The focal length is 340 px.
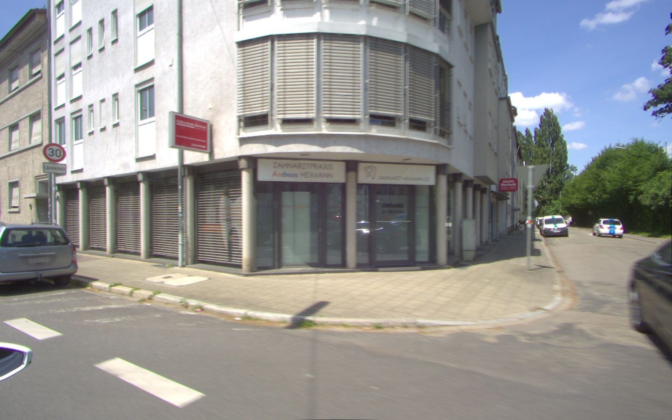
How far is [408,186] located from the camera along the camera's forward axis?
9.60m

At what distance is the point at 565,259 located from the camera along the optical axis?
1335 centimetres

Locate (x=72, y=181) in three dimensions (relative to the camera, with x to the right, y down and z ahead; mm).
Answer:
(-11344, -1448, 14760)

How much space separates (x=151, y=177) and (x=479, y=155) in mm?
11716

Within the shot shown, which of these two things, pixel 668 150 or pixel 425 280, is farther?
pixel 668 150

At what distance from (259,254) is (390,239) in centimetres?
359

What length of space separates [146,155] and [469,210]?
11.7m

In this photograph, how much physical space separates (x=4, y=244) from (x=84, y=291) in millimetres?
1721

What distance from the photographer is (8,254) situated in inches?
277

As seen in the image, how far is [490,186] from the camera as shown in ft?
58.8

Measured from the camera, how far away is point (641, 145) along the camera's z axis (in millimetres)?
34755

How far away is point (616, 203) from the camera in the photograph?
3935 centimetres

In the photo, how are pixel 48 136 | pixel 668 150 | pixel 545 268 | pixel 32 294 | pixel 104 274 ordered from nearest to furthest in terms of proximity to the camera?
pixel 32 294 < pixel 104 274 < pixel 545 268 < pixel 48 136 < pixel 668 150

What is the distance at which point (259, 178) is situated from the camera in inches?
330

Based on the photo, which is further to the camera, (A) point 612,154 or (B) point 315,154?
(A) point 612,154

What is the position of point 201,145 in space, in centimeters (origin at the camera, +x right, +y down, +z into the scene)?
(-338, -171, 861)

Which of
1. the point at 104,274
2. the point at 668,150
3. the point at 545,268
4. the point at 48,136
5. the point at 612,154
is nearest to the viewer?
the point at 104,274

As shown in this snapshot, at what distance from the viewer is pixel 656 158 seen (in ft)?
103

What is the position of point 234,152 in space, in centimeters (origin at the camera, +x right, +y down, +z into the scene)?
(-248, -150, 836)

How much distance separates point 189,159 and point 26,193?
41.2 ft

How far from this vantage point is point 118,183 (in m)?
12.8

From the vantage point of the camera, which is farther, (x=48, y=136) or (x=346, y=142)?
(x=48, y=136)

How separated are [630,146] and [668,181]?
49.4ft
